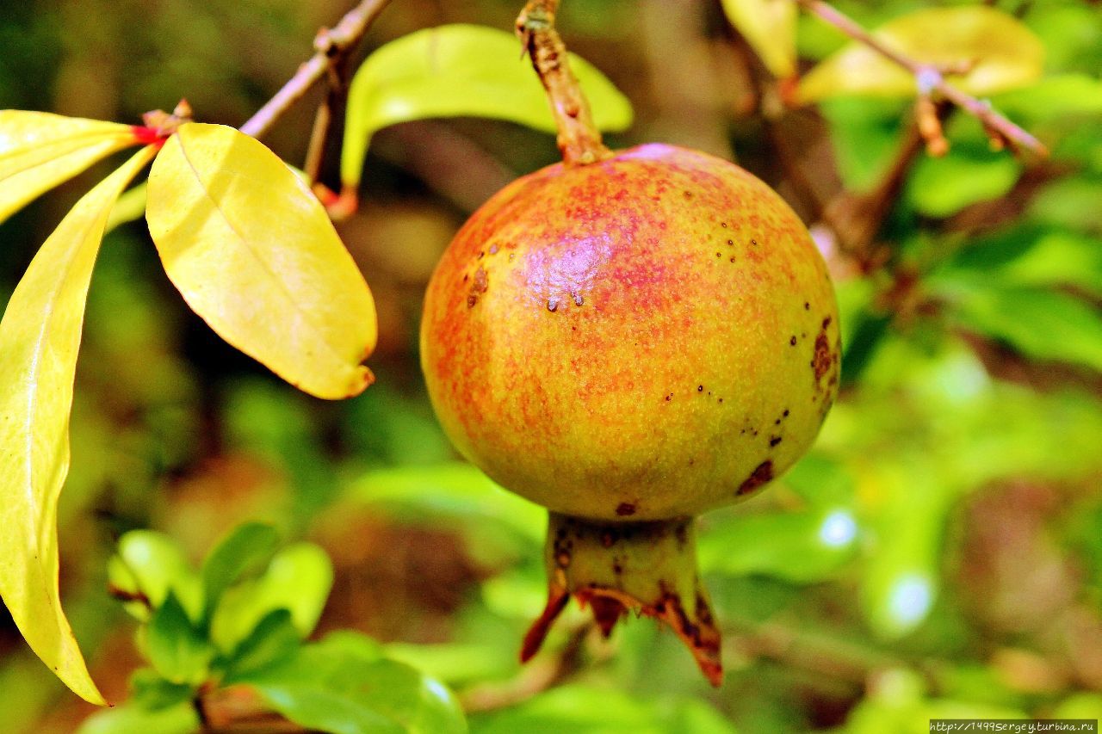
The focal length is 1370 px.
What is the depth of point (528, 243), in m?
0.208
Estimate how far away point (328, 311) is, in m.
0.191
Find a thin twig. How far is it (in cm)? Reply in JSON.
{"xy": [326, 118], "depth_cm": 24.8}
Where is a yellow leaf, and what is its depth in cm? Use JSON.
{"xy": [260, 259], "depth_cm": 19.4}
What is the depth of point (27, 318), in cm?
20.2
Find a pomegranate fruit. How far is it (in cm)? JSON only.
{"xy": [633, 365], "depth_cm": 20.0}
